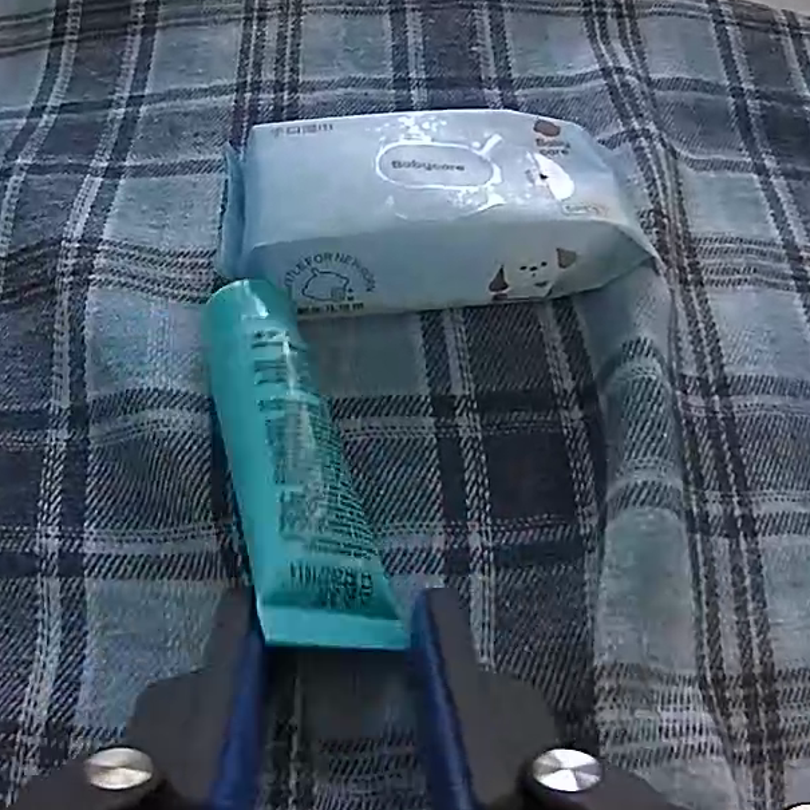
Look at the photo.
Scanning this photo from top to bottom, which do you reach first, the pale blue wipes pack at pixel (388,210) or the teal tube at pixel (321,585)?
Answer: the pale blue wipes pack
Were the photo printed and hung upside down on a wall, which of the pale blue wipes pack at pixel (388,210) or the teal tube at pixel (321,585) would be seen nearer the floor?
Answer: the pale blue wipes pack
